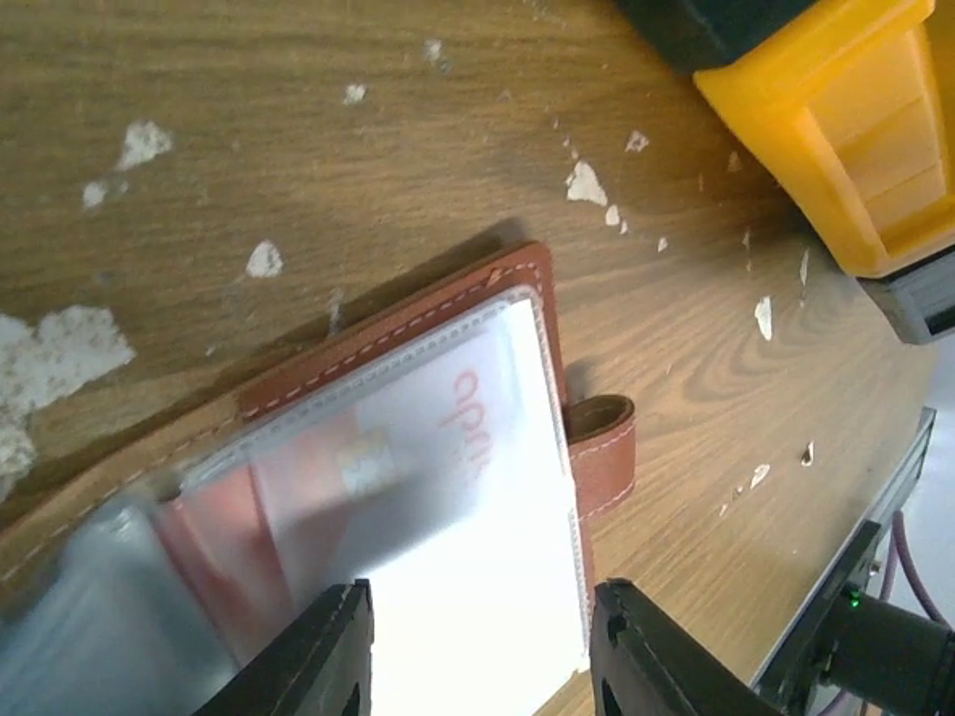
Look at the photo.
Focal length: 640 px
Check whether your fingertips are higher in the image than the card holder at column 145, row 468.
no
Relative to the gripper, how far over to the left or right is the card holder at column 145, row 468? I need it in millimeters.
left by 39 mm
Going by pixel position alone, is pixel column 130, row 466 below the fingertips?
no
